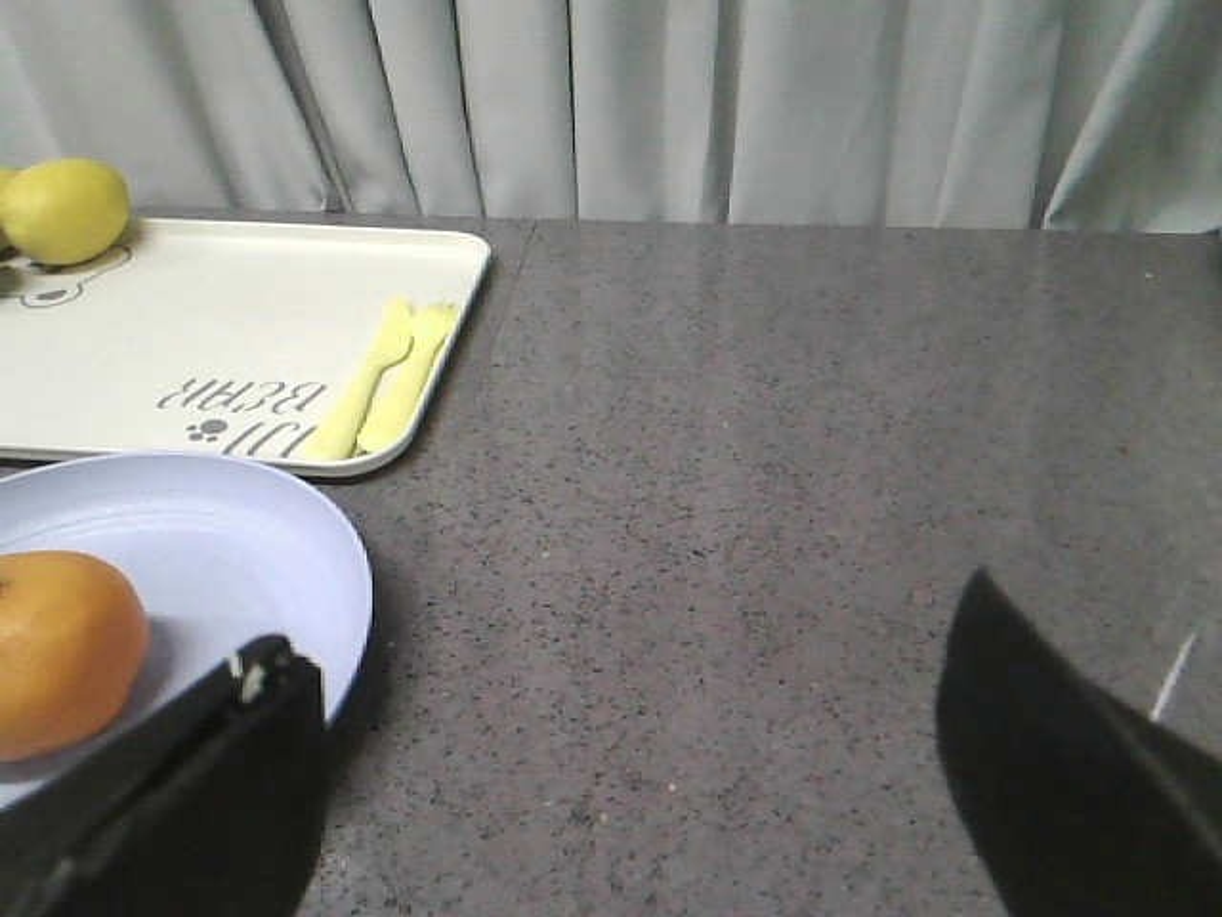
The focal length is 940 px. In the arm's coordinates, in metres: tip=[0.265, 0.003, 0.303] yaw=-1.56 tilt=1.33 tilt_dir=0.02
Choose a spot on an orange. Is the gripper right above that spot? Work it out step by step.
Orange: pixel (73, 625)
Where the gripper would land: below the picture
Offset right in the picture ≈ -0.184 m
Offset up in the picture ≈ 0.144 m
Picture right, in the arm's axes = (cos(yaw), sin(yaw)) = (cos(-1.56), sin(-1.56)) = (0.011, -1.000)
Picture up, in the arm's axes = (-sin(yaw), cos(yaw)) = (1.000, 0.011)
Move = offset right · picture right + offset up · picture up = -0.184 · (0.011, -1.000) + 0.144 · (1.000, 0.011) = (0.142, 0.186) m
Target = tip + move = (0.265, 0.003) + (0.142, 0.186) = (0.407, 0.189) m
Distance to move = √(0.142² + 0.186²) = 0.234 m
Lined up (within 0.02 m)? 0.234 ≥ 0.02, so no
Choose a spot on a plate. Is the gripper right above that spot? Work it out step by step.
Plate: pixel (235, 553)
Where the gripper would land: below the picture
Offset right in the picture ≈ -0.171 m
Offset up in the picture ≈ 0.228 m
Picture right, in the arm's axes = (cos(yaw), sin(yaw)) = (cos(-1.56), sin(-1.56)) = (0.011, -1.000)
Picture up, in the arm's axes = (-sin(yaw), cos(yaw)) = (1.000, 0.011)
Move = offset right · picture right + offset up · picture up = -0.171 · (0.011, -1.000) + 0.228 · (1.000, 0.011) = (0.226, 0.174) m
Target = tip + move = (0.265, 0.003) + (0.226, 0.174) = (0.491, 0.177) m
Distance to move = √(0.226² + 0.174²) = 0.285 m
Lined up (within 0.02 m)? 0.285 ≥ 0.02, so no
